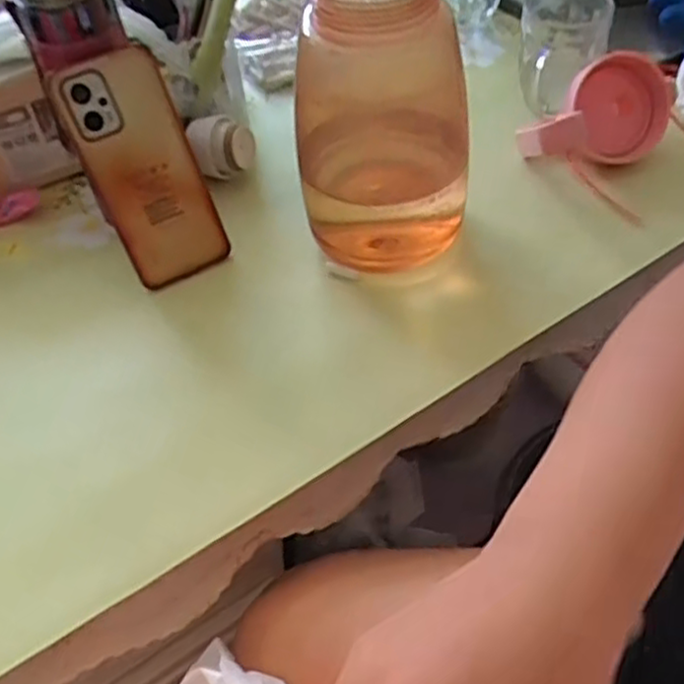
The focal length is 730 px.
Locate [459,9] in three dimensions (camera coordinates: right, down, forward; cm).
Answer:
(13.3, -37.2, 82.4)

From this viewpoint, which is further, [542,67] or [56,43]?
[542,67]

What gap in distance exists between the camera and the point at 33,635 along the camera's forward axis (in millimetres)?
411

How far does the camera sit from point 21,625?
1.362ft

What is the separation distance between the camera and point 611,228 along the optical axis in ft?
1.921

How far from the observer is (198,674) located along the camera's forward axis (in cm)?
41.2

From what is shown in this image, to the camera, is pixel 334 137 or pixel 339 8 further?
pixel 334 137

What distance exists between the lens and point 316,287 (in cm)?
56.1

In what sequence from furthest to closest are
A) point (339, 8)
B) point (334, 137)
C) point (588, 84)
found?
point (588, 84), point (334, 137), point (339, 8)

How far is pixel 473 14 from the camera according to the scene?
82.7 cm

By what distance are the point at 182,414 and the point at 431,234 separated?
0.732ft

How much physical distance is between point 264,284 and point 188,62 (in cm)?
22.0

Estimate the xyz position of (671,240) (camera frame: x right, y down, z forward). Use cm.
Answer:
(26.3, -8.0, 57.4)

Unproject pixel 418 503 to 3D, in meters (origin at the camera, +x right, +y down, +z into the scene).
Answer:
(0.070, 0.148, 0.659)

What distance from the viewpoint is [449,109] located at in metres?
0.533

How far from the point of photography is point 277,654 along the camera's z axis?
427 mm

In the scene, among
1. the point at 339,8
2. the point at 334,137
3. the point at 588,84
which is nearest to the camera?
the point at 339,8

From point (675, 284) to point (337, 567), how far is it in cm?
27.4

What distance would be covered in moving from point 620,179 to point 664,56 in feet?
0.692

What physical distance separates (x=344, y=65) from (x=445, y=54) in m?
0.071

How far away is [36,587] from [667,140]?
604mm

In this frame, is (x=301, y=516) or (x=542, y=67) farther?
(x=542, y=67)

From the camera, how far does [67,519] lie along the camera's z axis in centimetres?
44.4
